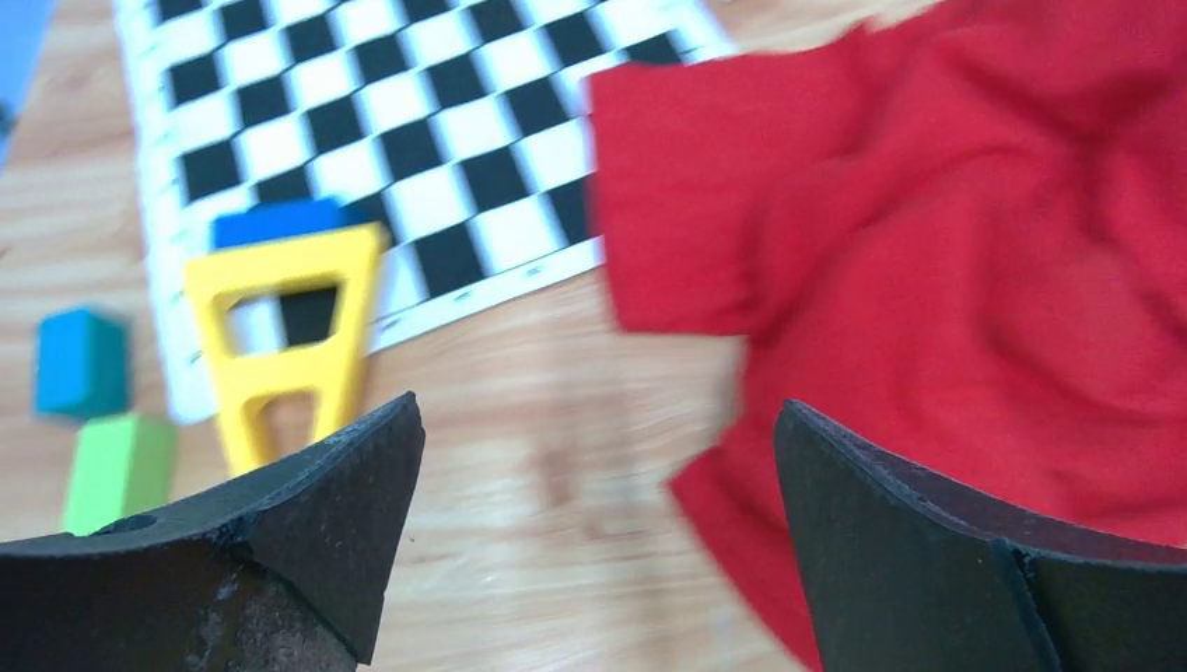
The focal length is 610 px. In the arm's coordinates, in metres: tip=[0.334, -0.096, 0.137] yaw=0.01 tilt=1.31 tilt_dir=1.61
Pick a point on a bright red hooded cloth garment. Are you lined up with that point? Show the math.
Bright red hooded cloth garment: pixel (966, 118)
Where the gripper would land if lowered vertically: (626, 497)
Error right in the image: about 0.163 m
Error up in the image: about 0.165 m
Image right, in the arm's axes = (cos(yaw), sin(yaw)) = (cos(0.01), sin(0.01)) = (1.000, 0.010)
Image up, in the arm's axes = (-sin(yaw), cos(yaw)) = (-0.010, 1.000)
Move = error right * image right + error up * image up = 0.163 * (1.000, 0.010) + 0.165 * (-0.010, 1.000) = (0.161, 0.167) m
Target = tip + move = (0.334, -0.096) + (0.161, 0.167) = (0.495, 0.071) m
Length of the move = sqrt(0.161^2 + 0.167^2) = 0.232 m
Lined up (within 0.02 m)? 0.232 >= 0.02, so no
